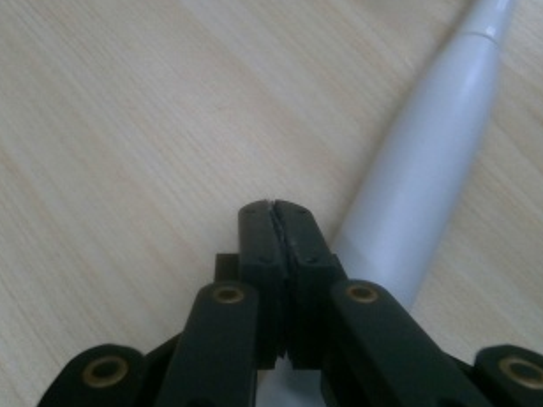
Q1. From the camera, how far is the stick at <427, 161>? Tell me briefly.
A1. 122 mm, roughly.

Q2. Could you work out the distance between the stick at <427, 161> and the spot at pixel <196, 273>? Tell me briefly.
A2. roughly 78 mm

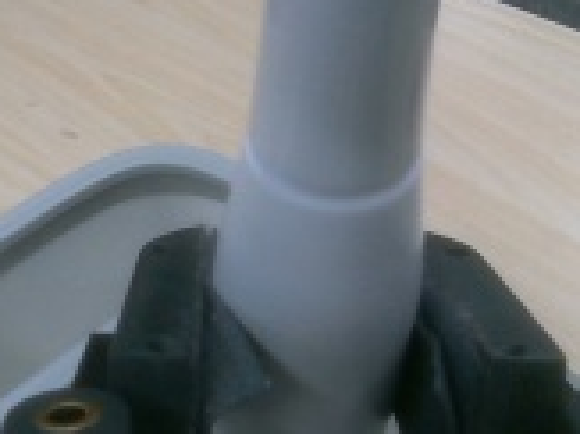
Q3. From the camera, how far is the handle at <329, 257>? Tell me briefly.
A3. 82 mm, roughly.

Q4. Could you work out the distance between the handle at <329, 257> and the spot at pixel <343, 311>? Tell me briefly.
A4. roughly 7 mm

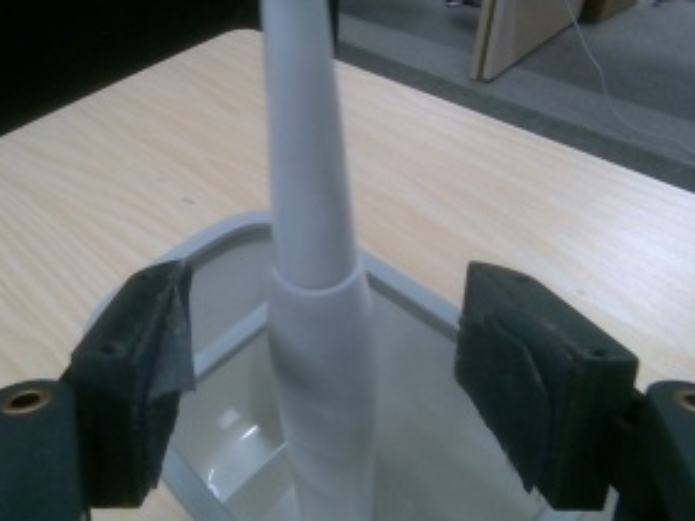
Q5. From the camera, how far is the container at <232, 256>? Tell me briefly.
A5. 161 mm, roughly.

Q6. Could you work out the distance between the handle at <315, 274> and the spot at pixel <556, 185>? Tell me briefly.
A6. roughly 295 mm

